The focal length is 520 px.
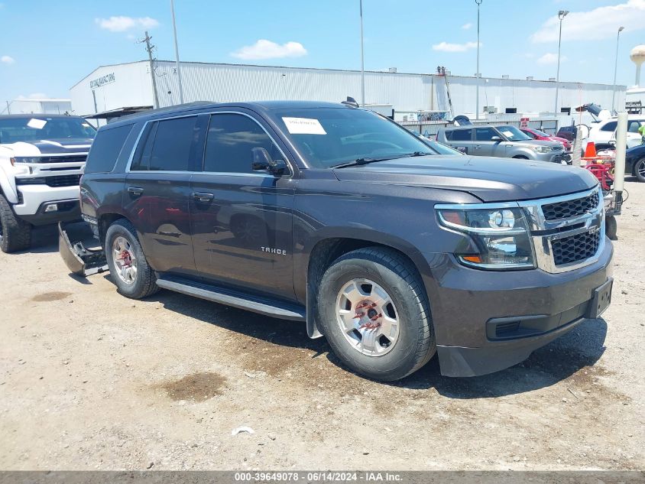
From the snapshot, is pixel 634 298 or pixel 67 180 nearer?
pixel 634 298

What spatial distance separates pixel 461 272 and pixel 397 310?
1.63 feet

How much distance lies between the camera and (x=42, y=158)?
784 cm

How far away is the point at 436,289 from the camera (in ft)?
9.97

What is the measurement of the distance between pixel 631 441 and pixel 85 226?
29.0 ft

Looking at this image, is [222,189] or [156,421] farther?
[222,189]

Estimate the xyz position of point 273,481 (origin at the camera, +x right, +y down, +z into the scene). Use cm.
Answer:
(-24, 118, 259)

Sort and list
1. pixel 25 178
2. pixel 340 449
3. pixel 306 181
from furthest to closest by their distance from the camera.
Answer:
1. pixel 25 178
2. pixel 306 181
3. pixel 340 449

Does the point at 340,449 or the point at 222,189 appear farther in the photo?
the point at 222,189

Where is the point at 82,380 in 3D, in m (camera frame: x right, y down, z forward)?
(-1.76, 1.01, 3.84)

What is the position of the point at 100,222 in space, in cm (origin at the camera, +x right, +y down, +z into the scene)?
(-249, -21, 588)

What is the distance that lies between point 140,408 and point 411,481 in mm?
1822

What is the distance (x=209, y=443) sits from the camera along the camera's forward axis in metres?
2.94

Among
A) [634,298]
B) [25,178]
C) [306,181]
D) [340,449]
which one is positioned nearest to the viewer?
[340,449]

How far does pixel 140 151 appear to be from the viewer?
205 inches

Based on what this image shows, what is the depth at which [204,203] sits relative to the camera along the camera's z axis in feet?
14.2

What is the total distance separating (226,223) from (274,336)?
1.06 metres

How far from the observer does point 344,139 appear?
4160 millimetres

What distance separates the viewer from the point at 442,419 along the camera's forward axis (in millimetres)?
3073

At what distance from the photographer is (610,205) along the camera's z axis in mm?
6018

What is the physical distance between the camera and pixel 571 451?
2706 millimetres

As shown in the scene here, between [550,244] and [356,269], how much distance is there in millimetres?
1161

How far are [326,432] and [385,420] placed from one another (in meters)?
0.36
